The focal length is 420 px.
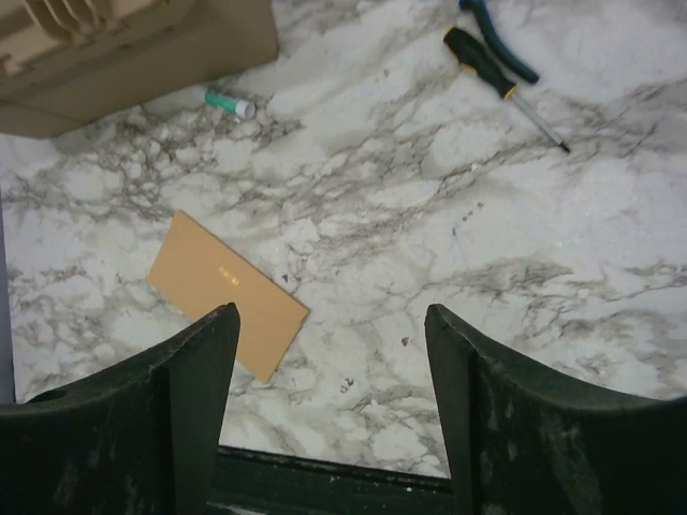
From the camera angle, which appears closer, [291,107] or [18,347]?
[291,107]

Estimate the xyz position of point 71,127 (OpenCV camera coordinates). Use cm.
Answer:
(-38.8, -18.8, 58.5)

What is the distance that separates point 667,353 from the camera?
1.162 feet

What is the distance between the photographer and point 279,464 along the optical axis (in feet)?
1.638

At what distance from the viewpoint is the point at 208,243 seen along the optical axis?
20.51 inches

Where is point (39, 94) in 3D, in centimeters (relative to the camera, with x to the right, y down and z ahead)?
(-34.7, -18.7, 46.9)

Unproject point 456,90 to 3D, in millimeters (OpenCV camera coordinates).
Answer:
(107, -165, 408)

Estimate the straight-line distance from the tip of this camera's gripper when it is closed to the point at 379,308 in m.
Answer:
0.302

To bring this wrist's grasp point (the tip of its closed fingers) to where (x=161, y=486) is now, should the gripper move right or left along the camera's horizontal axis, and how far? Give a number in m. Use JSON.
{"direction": "left", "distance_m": 0.033}

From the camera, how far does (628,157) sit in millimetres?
358

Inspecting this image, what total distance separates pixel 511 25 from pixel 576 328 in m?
0.287

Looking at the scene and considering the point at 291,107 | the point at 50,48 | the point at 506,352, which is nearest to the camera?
the point at 506,352

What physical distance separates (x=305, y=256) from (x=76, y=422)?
41.5 cm

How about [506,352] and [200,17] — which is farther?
[200,17]

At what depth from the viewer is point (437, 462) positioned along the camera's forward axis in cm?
43.0

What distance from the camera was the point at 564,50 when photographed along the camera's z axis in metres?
0.373

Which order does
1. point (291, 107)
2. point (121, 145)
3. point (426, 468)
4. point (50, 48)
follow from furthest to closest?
point (121, 145), point (291, 107), point (426, 468), point (50, 48)

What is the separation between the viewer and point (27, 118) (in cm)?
52.9

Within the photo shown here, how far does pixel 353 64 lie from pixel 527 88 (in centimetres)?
17.7

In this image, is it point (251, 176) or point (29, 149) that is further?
point (29, 149)

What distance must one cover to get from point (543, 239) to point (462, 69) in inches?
7.14

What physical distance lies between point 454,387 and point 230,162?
0.458 m

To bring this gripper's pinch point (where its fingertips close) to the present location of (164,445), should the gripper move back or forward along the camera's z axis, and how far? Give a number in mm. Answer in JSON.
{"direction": "back", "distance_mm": 59}

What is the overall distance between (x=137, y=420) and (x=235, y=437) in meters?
0.492

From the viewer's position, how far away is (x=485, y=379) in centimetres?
8.5

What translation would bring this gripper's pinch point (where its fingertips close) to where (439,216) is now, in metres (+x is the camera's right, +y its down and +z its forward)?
(0.098, -0.064, 0.270)

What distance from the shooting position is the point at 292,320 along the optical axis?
1.577 feet
